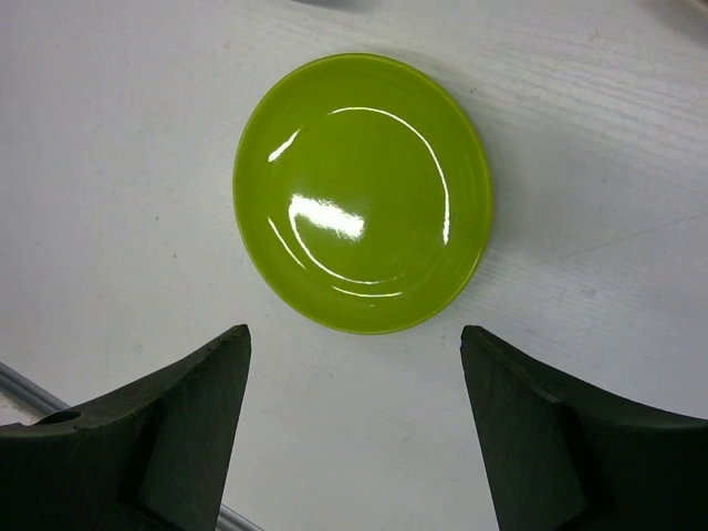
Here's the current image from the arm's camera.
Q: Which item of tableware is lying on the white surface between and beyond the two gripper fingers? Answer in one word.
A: Plate
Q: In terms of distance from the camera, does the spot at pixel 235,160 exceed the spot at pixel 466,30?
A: yes
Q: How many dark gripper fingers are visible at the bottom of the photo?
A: Two fingers
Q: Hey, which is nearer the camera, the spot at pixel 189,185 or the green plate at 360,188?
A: green plate at 360,188
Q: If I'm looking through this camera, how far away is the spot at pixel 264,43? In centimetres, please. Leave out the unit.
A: 24.6
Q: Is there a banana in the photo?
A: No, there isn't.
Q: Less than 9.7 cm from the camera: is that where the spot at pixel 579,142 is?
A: no
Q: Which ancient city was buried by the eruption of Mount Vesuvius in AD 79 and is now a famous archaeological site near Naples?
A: The city was Pompeii.
